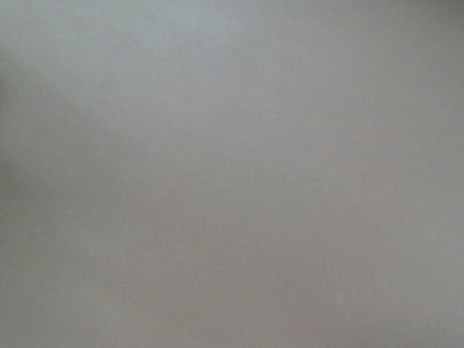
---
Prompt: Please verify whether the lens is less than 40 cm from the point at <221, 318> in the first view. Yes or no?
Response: no

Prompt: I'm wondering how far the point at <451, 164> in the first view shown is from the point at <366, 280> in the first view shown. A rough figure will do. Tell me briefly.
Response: roughly 15 cm

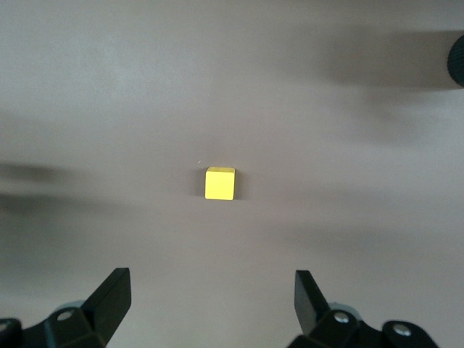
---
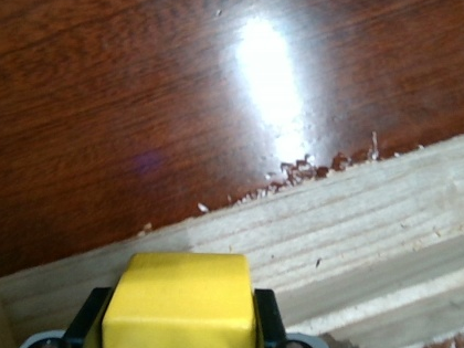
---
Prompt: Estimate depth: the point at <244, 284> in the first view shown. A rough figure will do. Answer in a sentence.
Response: The point at <244, 284> in the first view shown sits about 59 cm away.

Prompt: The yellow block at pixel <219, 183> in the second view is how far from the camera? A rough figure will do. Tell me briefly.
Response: Maybe 49 cm.

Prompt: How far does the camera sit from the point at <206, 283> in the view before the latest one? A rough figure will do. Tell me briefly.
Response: 58 cm, roughly.

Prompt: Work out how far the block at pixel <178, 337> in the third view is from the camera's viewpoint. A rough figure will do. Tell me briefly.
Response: Somewhere near 13 cm.

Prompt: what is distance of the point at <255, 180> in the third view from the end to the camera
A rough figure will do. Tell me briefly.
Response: Looks like 59 cm.

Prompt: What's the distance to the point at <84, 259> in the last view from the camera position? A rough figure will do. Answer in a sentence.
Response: Its depth is about 23 cm.

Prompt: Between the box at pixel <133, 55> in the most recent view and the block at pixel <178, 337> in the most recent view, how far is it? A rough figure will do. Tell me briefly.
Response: 9 cm

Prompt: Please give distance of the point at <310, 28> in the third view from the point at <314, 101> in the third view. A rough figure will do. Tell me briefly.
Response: roughly 3 cm

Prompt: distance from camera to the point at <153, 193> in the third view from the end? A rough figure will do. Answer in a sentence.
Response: It's 61 cm away.

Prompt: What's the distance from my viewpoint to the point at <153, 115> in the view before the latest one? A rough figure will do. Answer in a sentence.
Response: The depth is 52 cm.

